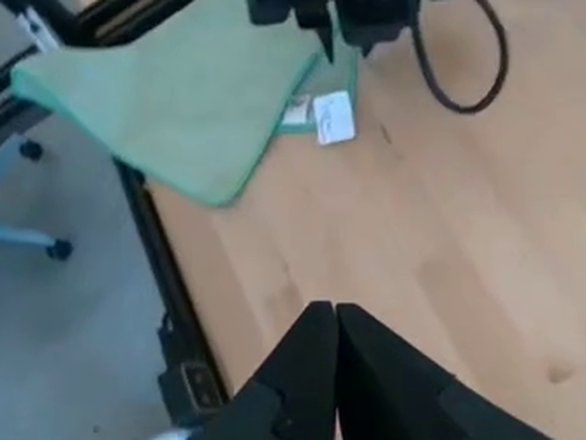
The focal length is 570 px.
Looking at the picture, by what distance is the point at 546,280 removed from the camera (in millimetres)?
448

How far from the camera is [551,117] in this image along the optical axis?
0.49 meters

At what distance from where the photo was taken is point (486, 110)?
512 millimetres

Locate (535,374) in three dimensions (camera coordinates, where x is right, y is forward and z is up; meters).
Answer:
(0.182, 0.428, -0.116)

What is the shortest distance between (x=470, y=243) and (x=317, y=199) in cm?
14.4

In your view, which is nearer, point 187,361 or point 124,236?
point 187,361

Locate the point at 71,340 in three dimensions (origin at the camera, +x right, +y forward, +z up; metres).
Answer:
(-0.617, 1.576, -0.335)

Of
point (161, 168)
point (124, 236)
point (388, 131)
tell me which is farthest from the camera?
point (124, 236)

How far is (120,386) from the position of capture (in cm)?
147.9

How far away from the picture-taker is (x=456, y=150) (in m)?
0.51

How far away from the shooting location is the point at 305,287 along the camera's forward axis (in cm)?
51.1

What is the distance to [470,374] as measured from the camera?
443mm

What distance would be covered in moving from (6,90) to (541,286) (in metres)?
0.65

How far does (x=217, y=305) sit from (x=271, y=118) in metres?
0.19

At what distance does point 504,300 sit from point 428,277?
0.06m

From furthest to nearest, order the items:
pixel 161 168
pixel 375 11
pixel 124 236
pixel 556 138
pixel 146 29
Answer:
pixel 124 236 → pixel 146 29 → pixel 161 168 → pixel 556 138 → pixel 375 11

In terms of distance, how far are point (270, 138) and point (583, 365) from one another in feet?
1.11

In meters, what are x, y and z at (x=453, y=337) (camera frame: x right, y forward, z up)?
(0.128, 0.456, -0.093)

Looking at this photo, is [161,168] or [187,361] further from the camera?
[161,168]

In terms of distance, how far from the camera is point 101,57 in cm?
62.9

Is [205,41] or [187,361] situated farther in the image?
[205,41]

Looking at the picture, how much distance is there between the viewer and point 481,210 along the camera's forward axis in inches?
19.01

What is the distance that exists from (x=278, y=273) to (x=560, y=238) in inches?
9.39
